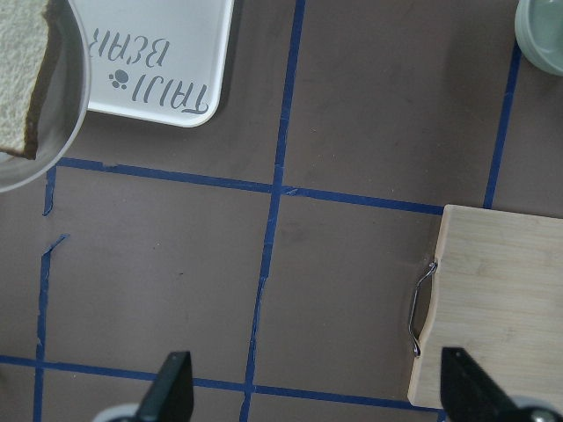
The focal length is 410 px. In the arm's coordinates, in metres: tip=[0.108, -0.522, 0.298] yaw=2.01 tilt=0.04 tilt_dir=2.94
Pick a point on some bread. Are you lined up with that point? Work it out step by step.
Bread: pixel (30, 35)
Going straight down, the gripper lands at: (288, 241)
Offset right in the image ≈ -0.167 m
Offset up in the image ≈ 0.166 m
Image right, in the arm's axes = (cos(yaw), sin(yaw)) = (cos(2.01), sin(2.01)) = (-0.425, 0.905)
Image up, in the arm's axes = (-sin(yaw), cos(yaw)) = (-0.905, -0.425)
Move = offset right * image right + offset up * image up = -0.167 * (-0.425, 0.905) + 0.166 * (-0.905, -0.425) = (-0.079, -0.222) m
Target = tip + move = (0.108, -0.522) + (-0.079, -0.222) = (0.029, -0.744) m
Length of the move = sqrt((-0.079)^2 + (-0.222)^2) = 0.236 m
Lined up (within 0.02 m)? 0.236 >= 0.02, so no
